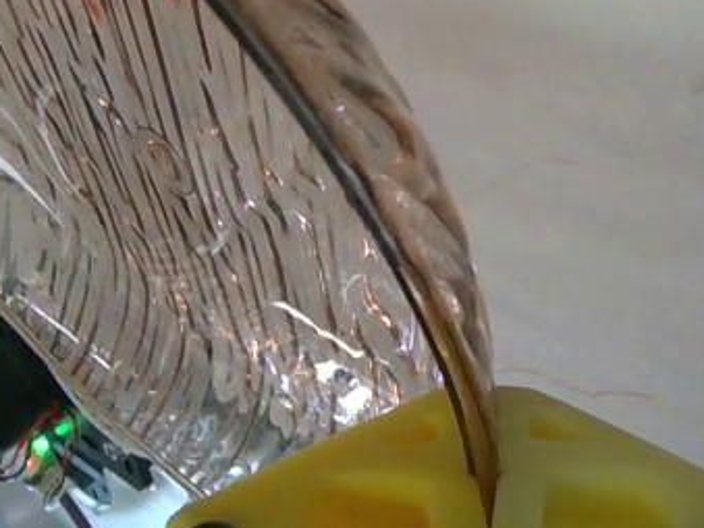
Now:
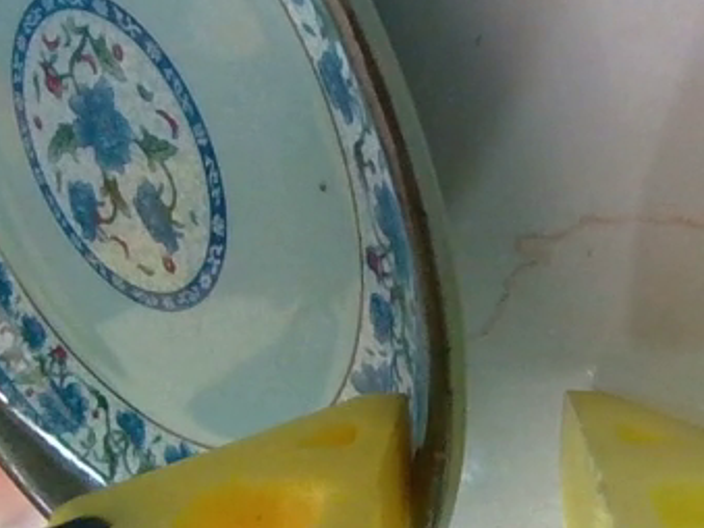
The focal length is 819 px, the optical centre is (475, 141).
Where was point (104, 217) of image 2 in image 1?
out of view
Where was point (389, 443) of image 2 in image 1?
on the gripper
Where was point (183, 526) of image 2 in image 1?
on the gripper
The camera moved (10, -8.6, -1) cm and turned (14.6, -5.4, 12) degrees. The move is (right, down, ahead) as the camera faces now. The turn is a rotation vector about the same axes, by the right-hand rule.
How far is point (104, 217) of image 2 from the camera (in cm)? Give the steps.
Match in image 1: out of view, so can't triangulate
Depth: about 13.6 cm
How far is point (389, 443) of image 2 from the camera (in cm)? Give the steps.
Match in image 1: it moves with the camera, so can't triangulate
Depth: about 7.8 cm
